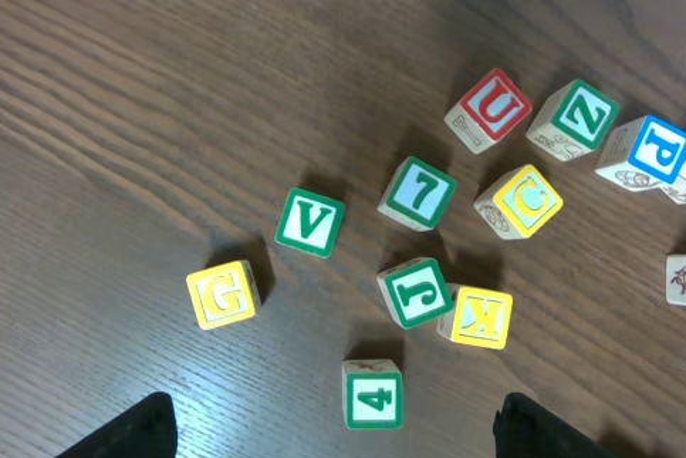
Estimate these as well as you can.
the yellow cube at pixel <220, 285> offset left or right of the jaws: left 6 cm
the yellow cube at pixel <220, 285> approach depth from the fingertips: 14 cm
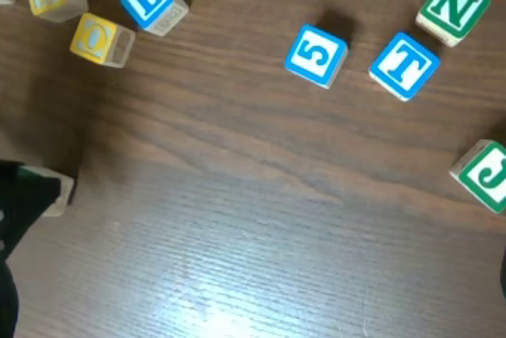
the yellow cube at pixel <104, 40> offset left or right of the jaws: left 10 cm
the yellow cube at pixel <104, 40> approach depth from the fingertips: 25 cm
